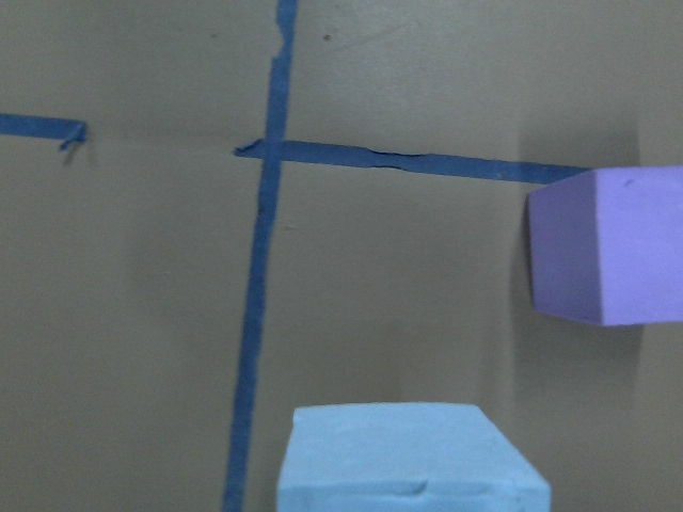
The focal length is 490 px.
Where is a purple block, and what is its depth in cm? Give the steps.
Pixel: (605, 224)
Edge pixels: (605, 169), (609, 325)
Apparent size = sqrt((609 - 605)^2 + (325 - 169)^2) = 156 px
Physical size: about 5.9 cm
Depth = focal length * physical size / apparent size = 490 * 5.9 / 156 = 18.5 cm
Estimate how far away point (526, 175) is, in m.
0.245
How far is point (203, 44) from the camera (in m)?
0.236
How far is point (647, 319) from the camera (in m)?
0.186
